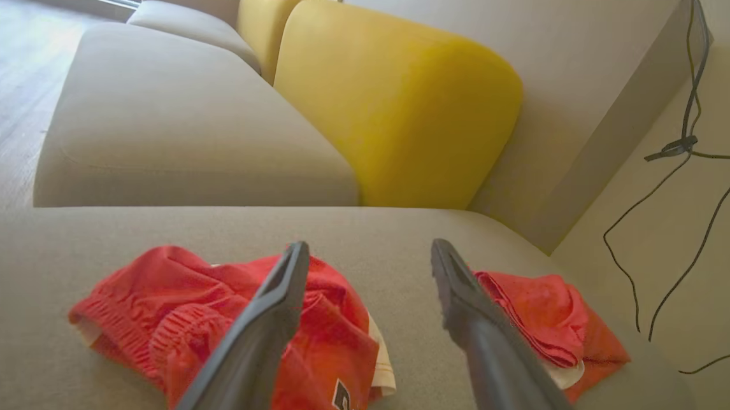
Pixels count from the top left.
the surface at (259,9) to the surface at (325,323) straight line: 205.4 centimeters
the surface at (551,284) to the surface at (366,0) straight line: 149.9 centimeters
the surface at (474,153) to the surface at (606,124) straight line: 27.8 centimeters
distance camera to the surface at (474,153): 76.9 centimeters
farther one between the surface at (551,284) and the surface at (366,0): The surface at (366,0)
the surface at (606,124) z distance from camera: 66.1 centimeters
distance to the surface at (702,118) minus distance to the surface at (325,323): 40.9 centimeters
